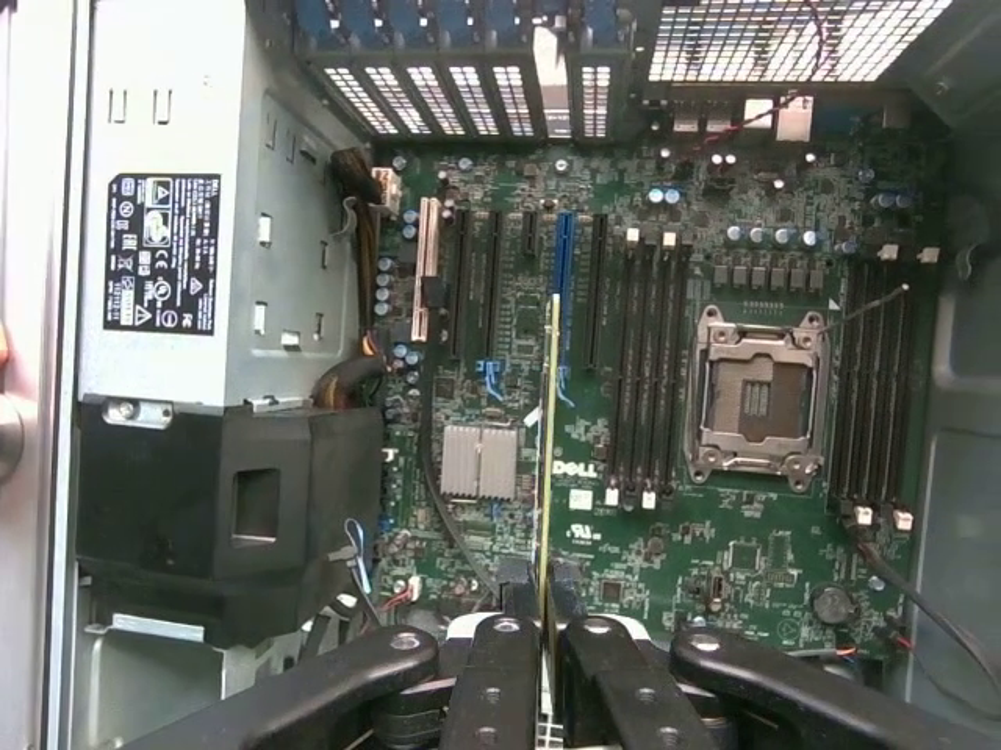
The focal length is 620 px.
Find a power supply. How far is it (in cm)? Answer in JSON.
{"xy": [172, 235], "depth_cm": 24.7}
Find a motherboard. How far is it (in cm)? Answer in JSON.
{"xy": [638, 546], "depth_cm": 36.6}
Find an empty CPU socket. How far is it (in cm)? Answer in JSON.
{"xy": [762, 399], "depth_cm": 35.2}
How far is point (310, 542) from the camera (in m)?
0.28
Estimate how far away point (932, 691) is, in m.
0.32
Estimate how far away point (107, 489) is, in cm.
25.2
